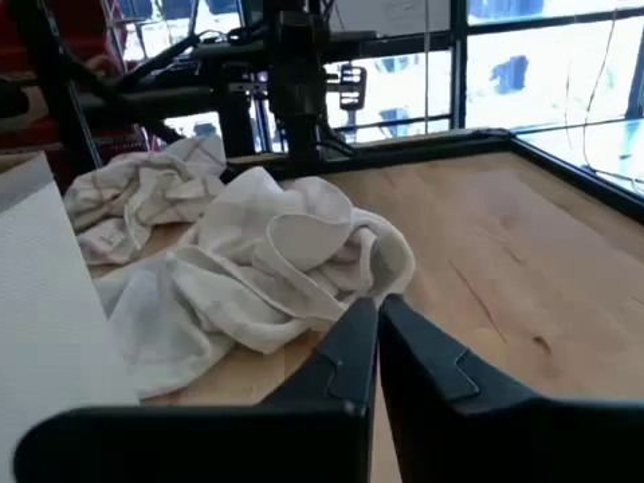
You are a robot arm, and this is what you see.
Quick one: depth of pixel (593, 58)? It's about 3.32 m away.
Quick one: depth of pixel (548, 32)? It's about 3.20 m away.
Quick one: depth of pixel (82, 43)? It's about 2.09 m away.
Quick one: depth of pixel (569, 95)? It's about 3.42 m away.
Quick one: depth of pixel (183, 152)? It's about 0.70 m away.
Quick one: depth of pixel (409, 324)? It's about 0.09 m away.
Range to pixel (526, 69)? Roughly 3.30 m from the viewpoint.
